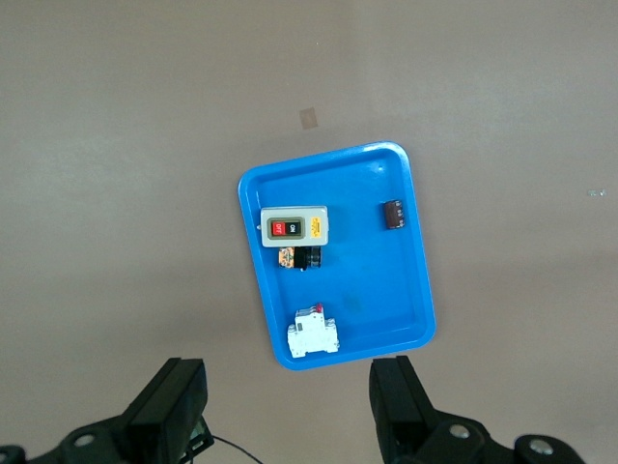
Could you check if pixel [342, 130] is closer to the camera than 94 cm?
Yes.
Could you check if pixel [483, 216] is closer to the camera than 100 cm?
Yes.
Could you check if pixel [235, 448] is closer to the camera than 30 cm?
No.
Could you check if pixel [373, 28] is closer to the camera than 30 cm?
No.
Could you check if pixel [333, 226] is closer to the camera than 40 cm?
No.
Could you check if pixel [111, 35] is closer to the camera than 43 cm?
No.
